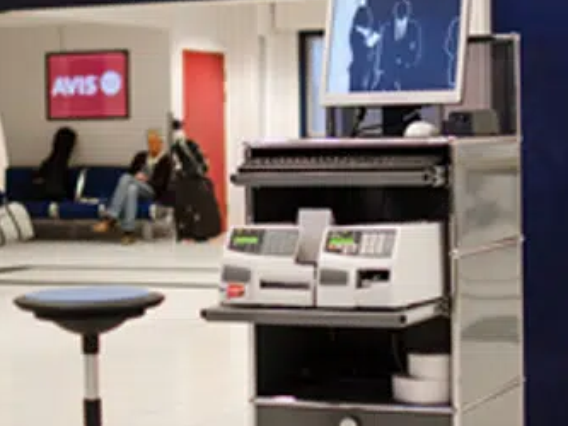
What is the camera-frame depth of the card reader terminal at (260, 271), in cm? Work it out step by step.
Opposite edges: (220, 265), (314, 266)
True size across the line of sight ~ 25.4 cm
Apparent size = sqrt((314 - 220)**2 + (266 - 265)**2) = 94 px
Focal length ~ 1620 px
Depth = focal length * true size / apparent size = 1620 * 25.4 / 94 = 437.7 cm
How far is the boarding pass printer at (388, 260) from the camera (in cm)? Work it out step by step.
Opposite edges: (316, 265), (445, 265)
True size across the line of sight ~ 33.5 cm
Apparent size = 445 - 316 = 129 px
Depth = focal length * true size / apparent size = 1620 * 33.5 / 129 = 420.7 cm
